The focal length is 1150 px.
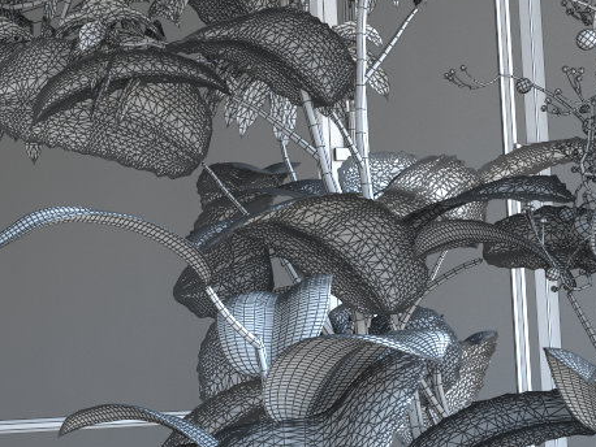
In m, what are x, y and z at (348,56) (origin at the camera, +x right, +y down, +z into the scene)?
(0.05, -0.19, 1.31)

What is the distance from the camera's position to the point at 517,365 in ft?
8.79

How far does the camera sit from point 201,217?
154cm

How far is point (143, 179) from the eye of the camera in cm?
785

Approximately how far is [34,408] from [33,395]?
96mm

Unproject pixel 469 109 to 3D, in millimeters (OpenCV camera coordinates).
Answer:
(944, -630, 6614)

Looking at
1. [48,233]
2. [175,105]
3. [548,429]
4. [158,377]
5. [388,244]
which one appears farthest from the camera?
[48,233]

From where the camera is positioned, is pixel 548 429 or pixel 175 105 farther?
pixel 175 105

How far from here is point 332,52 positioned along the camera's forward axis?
1.31 m

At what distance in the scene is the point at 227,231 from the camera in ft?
3.37

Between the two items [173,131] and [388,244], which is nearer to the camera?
[388,244]

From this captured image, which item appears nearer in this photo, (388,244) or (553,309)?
(388,244)

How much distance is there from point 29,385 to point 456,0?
13.4 ft

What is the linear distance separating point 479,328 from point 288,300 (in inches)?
224

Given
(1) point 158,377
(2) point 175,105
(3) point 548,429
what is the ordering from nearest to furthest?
1. (3) point 548,429
2. (2) point 175,105
3. (1) point 158,377

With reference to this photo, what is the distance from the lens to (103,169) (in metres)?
8.05

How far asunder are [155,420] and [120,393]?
7138mm

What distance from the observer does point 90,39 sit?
1.32m

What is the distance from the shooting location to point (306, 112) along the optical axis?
1366 millimetres

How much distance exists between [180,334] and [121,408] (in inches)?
267

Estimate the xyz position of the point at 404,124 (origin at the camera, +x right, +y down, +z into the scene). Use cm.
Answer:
(61, -57, 682)

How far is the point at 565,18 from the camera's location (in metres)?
6.36

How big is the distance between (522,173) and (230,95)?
46 centimetres
